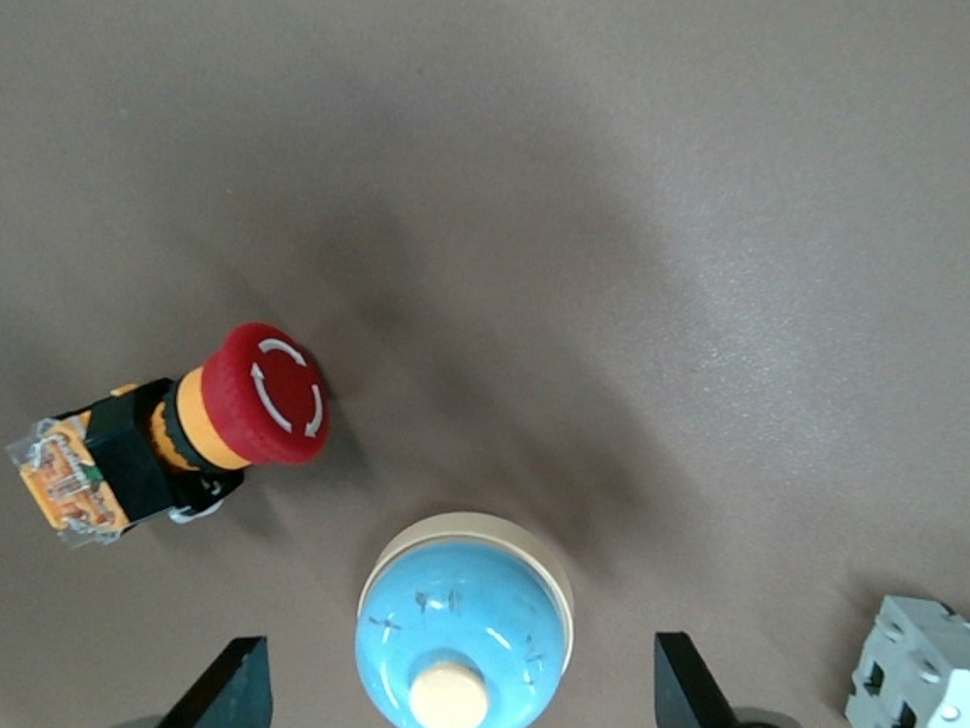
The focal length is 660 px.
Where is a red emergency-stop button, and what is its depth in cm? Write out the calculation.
Position in the image: (261, 388)
Opposite edges: (219, 351), (319, 451)
Size in the image = √((319 - 219)² + (451 - 351)²) = 141 px
True size ≈ 3.5 cm
Distance = focal length × true size / size in the image = 660 × 3.5 / 141 = 16.4 cm
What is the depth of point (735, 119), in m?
0.16
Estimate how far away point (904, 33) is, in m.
0.15
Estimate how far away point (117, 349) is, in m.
0.19
